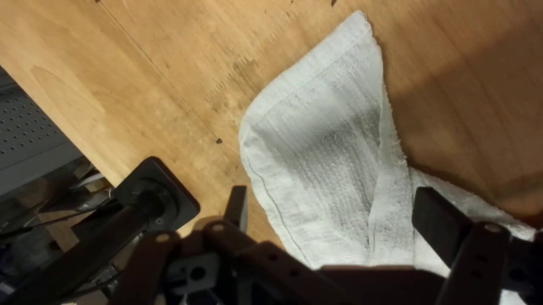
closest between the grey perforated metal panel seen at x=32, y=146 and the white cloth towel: The white cloth towel.
